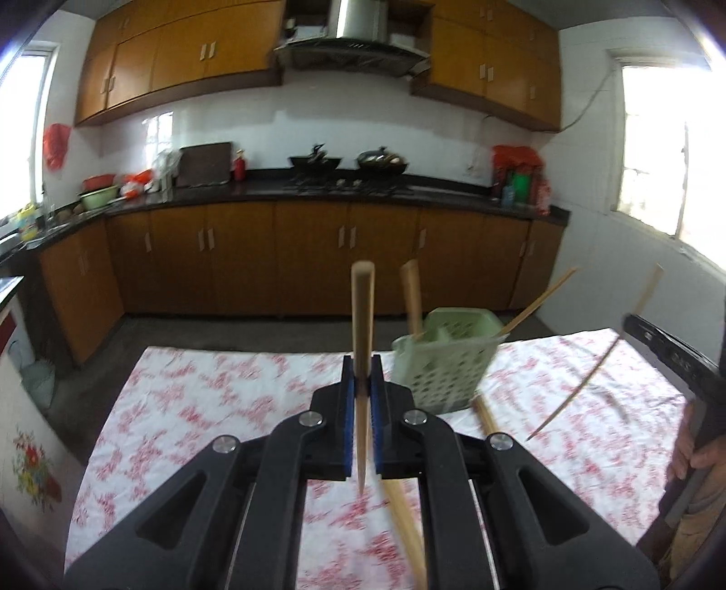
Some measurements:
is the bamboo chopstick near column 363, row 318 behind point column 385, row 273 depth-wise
no

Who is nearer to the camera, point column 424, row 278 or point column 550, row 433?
point column 550, row 433

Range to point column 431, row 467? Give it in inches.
2.3

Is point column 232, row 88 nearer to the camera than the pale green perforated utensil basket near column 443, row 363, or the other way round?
pale green perforated utensil basket near column 443, row 363

